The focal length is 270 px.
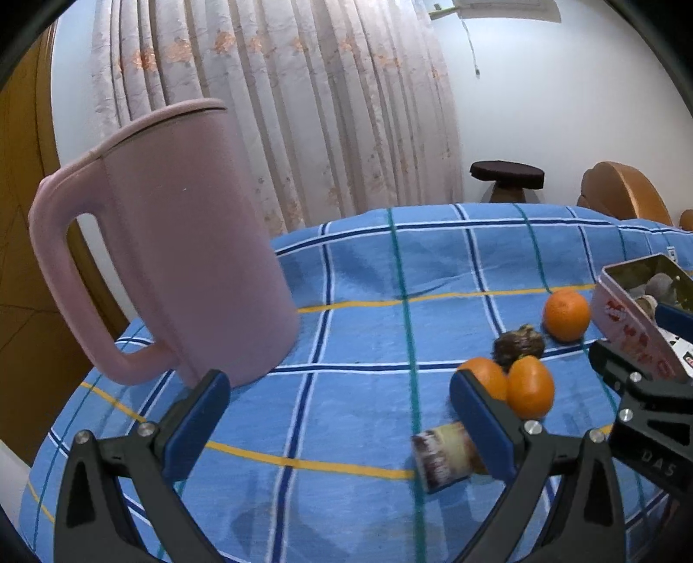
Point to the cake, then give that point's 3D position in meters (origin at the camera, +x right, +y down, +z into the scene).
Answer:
[442,454], at (0.049, 0.075, 0.102)

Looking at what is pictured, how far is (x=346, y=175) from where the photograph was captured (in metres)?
1.111

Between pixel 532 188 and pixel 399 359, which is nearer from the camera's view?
pixel 399 359

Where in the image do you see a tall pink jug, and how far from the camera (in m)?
(173, 277), 0.147 m

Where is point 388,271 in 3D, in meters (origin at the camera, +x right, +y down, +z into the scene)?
(0.049, -0.025, 0.259)

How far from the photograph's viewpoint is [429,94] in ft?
4.745

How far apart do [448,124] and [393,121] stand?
0.866m

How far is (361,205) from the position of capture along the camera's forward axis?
126.0 cm

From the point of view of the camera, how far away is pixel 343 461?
0.438 ft

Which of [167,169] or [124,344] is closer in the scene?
[167,169]

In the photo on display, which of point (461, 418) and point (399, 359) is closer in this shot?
point (461, 418)

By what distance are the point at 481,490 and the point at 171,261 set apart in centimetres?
22.8

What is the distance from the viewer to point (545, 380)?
0.384ft

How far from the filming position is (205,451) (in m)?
0.149

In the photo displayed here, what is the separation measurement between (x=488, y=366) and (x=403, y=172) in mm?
1522

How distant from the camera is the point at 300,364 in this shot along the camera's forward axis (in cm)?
21.1

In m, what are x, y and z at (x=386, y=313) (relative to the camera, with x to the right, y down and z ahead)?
(0.043, 0.016, 0.238)

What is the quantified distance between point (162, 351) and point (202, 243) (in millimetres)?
91

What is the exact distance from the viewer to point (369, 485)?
11.9 centimetres

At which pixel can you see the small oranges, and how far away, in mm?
(510, 383), 128 mm
